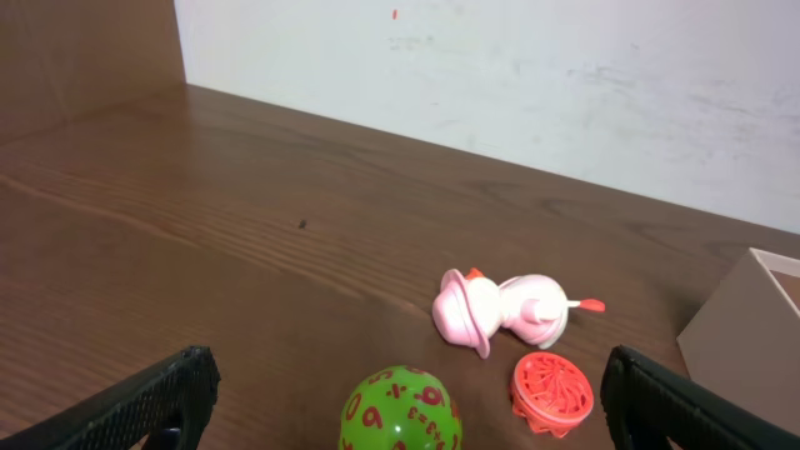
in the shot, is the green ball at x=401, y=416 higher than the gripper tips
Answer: no
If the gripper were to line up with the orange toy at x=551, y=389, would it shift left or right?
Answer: right
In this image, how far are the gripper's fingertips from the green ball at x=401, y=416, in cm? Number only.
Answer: 11.2
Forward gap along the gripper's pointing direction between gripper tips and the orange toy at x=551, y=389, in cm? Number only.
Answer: 12.0
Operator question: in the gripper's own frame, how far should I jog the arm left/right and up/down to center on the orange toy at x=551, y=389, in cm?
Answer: 9.8 to the right, 14.1 down
